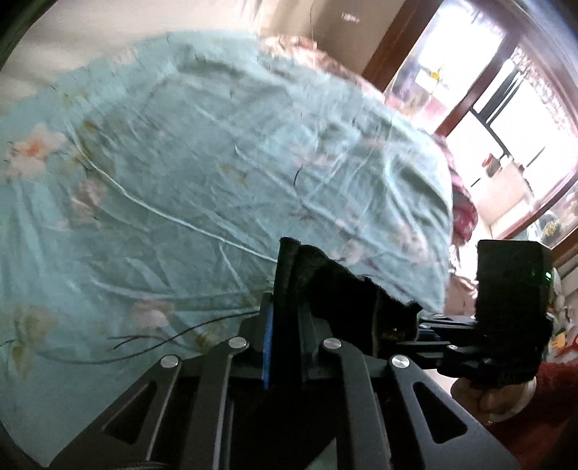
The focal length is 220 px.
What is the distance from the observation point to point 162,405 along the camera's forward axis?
1.75 inches

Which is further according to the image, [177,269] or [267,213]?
[267,213]

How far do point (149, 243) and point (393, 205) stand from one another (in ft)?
0.901

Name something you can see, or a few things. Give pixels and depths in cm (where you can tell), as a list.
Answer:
- dark pants (336, 286)
- bed (202, 174): 20.6 cm

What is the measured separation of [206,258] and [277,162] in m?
0.134

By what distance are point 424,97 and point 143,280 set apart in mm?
2667

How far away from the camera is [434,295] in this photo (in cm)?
22.0

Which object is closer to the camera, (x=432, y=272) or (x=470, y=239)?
(x=432, y=272)

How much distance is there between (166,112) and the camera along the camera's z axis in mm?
233

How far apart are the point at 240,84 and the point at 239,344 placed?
38.9 cm

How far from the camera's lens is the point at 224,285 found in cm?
16.6

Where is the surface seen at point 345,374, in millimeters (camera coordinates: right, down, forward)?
(20, 42, 61)

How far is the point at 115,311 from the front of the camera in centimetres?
13.0

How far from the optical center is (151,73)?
0.866 ft

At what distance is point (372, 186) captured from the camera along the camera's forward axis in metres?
0.263

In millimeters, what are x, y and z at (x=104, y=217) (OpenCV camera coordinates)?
(-168, -24, 158)

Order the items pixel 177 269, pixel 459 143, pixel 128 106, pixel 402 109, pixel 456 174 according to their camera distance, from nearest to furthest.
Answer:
pixel 177 269, pixel 128 106, pixel 456 174, pixel 459 143, pixel 402 109

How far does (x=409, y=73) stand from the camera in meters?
1.518
